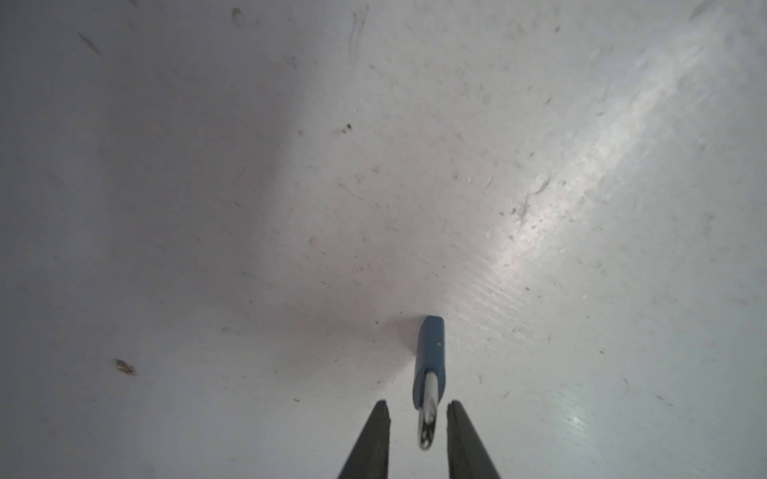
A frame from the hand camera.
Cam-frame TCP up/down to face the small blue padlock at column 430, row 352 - Up
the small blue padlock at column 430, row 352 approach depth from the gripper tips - 0.013m
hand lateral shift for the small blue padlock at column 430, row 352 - Right 0.007m
